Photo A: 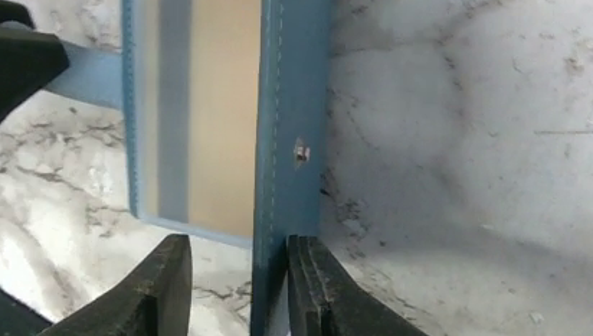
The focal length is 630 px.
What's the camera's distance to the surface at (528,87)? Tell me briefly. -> Maybe 16.4 cm.
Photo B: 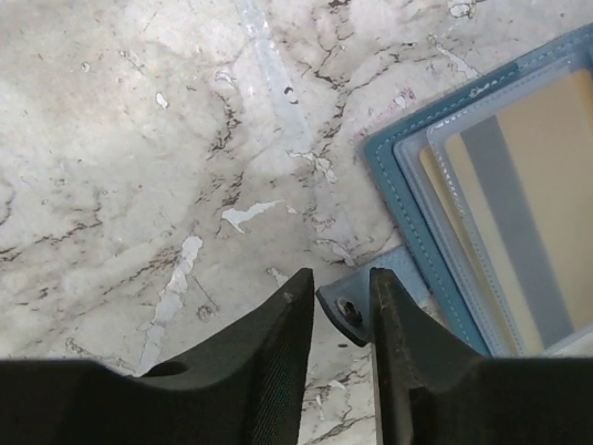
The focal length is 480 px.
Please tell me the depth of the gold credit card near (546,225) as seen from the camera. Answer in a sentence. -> I'd estimate 15.0 cm.
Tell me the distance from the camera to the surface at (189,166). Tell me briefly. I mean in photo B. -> 16.4 cm or so.
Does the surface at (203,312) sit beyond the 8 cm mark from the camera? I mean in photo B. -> Yes.
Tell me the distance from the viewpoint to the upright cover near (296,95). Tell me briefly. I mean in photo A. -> Looks like 15.9 cm.
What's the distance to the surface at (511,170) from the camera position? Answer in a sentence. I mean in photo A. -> I'd say 17.1 cm.
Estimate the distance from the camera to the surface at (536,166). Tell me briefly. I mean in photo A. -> Close to 16.8 cm.
